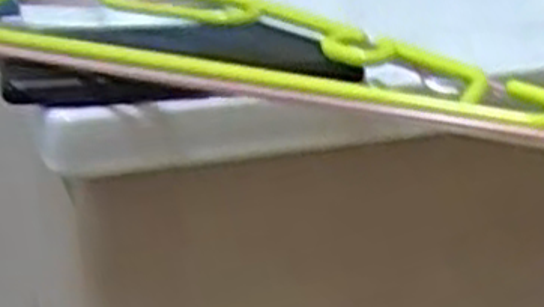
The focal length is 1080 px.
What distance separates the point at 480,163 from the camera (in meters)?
0.551

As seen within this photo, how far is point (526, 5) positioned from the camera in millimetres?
854

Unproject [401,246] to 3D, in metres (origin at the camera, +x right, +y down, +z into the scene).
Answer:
(0.075, 0.053, 0.623)

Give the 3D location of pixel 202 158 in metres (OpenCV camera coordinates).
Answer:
(-0.033, 0.002, 0.505)

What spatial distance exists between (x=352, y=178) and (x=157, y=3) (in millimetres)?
129

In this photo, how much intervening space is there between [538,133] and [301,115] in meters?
0.120

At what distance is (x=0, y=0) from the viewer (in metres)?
0.551

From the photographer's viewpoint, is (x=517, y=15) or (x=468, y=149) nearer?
(x=468, y=149)

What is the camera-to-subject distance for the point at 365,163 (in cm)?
52.9

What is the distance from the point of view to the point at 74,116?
476mm

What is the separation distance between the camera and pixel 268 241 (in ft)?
2.012

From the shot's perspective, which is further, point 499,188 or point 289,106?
point 499,188

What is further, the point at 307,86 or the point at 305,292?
the point at 305,292

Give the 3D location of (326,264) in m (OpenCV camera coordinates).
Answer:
(0.032, 0.065, 0.637)

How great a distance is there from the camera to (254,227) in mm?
601

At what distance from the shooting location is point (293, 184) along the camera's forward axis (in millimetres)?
542

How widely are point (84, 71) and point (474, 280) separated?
310 mm

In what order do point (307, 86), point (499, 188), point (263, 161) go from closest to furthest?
point (307, 86), point (263, 161), point (499, 188)

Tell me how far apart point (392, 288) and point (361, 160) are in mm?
163

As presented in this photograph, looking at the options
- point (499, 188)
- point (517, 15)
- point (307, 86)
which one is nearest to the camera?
point (307, 86)

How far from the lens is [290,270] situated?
0.643m

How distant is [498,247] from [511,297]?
0.063 metres

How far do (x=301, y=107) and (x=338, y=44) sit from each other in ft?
0.107
